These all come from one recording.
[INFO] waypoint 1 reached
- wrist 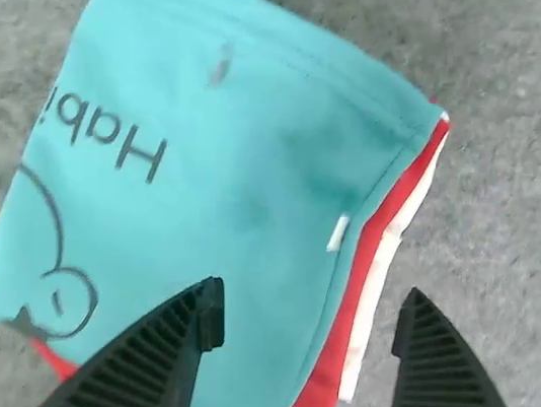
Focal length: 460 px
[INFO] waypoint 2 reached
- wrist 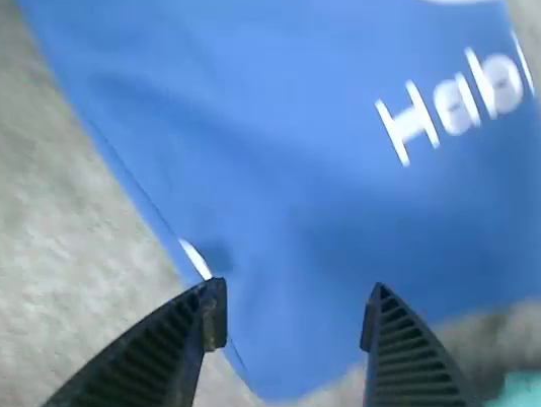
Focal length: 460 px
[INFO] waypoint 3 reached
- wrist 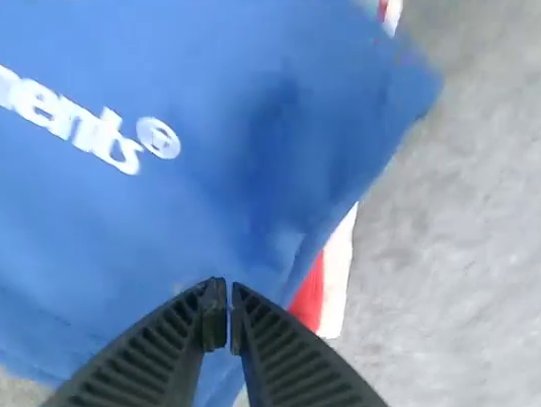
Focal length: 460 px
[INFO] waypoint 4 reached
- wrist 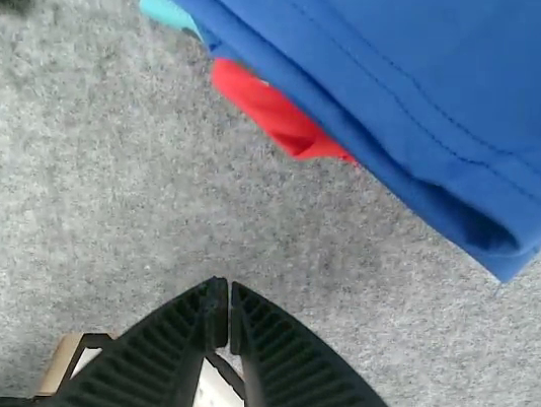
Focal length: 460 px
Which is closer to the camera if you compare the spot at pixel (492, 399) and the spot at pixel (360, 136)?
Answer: The spot at pixel (360, 136).
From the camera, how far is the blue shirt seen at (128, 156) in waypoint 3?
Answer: 19.9 cm.
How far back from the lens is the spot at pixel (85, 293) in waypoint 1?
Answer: 18.6 cm.
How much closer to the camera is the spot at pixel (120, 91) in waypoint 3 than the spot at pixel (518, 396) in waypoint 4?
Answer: 6.8 cm.
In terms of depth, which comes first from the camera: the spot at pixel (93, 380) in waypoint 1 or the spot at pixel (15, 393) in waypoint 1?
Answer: The spot at pixel (93, 380) in waypoint 1.
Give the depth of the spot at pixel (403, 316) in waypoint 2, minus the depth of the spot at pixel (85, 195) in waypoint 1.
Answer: -7.2 cm.
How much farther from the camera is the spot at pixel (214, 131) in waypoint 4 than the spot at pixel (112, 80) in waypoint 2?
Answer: 2.7 cm.
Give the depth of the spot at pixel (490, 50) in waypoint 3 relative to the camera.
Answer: 22.7 cm.
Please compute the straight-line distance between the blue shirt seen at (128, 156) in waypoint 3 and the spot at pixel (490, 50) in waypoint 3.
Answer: 17.7 cm.
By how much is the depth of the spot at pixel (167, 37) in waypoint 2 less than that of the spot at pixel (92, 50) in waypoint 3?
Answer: 2.9 cm.
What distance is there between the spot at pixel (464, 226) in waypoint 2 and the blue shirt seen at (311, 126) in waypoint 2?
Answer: 7.8 cm.
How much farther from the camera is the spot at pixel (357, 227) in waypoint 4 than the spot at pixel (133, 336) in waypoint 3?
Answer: 11.4 cm.
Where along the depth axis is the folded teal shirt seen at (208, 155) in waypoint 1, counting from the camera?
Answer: 19.0 cm.
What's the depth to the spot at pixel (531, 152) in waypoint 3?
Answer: 24.3 cm.
